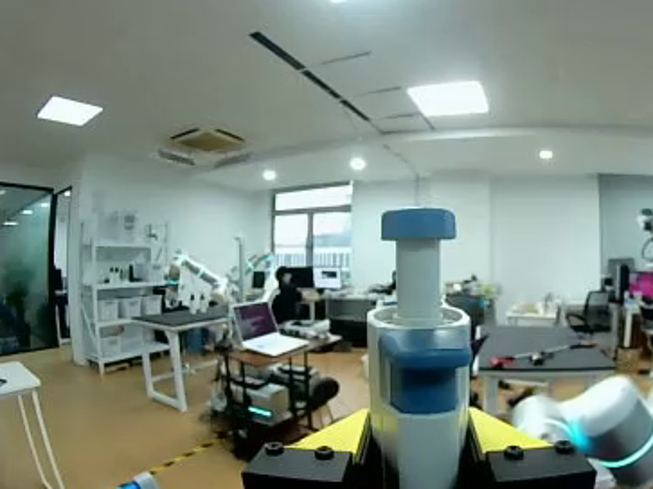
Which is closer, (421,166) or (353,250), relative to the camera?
(421,166)

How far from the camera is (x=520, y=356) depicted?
1.664 meters

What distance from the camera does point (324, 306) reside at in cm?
565.0

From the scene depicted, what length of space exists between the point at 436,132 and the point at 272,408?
3.014 metres

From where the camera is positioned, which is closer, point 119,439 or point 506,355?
point 506,355

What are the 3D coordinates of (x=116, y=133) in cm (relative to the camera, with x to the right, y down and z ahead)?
(-239.1, -121.8, 365.6)

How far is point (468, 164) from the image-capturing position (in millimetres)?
4647

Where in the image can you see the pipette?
[414,340]

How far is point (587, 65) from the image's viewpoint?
2015 millimetres

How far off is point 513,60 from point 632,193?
11.331 feet

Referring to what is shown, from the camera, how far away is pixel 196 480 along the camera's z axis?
1.844 meters

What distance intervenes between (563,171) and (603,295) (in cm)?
180.9

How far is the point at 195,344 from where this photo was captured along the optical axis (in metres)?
4.745

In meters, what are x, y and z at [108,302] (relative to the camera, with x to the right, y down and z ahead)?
(-2.623, 0.615, 3.969)

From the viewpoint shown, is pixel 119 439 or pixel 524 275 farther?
pixel 524 275

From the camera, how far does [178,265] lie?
8.930 ft

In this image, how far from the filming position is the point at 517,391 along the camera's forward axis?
8.740 feet

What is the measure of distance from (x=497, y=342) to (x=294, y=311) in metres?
3.418
